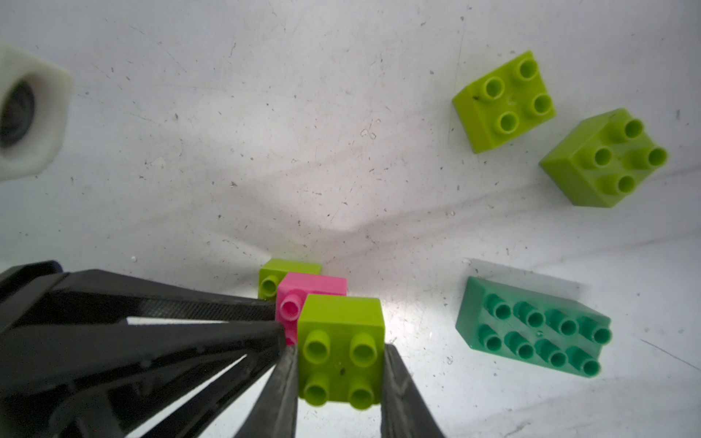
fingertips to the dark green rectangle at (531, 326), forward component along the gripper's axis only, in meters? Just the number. 0.024
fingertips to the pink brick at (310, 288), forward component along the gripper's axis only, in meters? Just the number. 0.025
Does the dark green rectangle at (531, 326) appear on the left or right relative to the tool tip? right
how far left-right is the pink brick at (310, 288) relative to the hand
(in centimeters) 1.6 left
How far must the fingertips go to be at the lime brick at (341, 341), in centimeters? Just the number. 1.3
